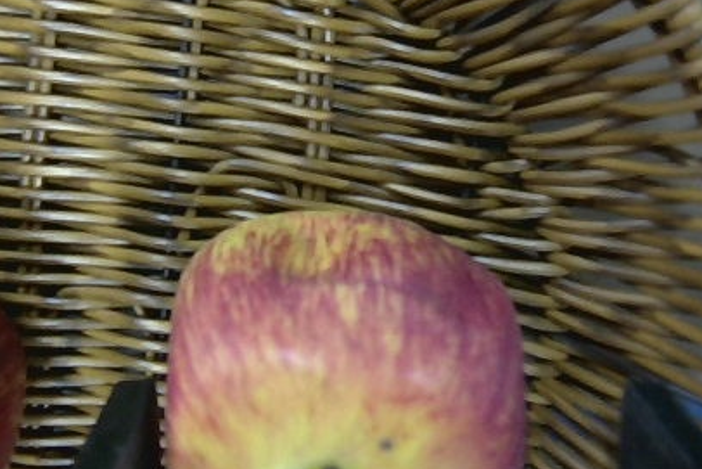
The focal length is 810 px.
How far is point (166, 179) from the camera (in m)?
0.18
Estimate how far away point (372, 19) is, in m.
0.17
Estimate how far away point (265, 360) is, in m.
0.13
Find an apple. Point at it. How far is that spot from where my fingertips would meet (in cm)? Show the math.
Where the fingertips would meet: at (375, 340), depth ≈ 15.9 cm
Apple: at (346, 409), depth ≈ 12.3 cm
Forward = object depth - fingertip depth = 12.3 - 15.9 = -3.6 cm
Right of the fingertips ≈ -0.7 cm
Down from the fingertips ≈ 0.2 cm
Distance = sqrt(forward^2 + right^2 + down^2) = sqrt((-3.6)^2 + (-0.7)^2 + 0.2^2) = 3.7 cm
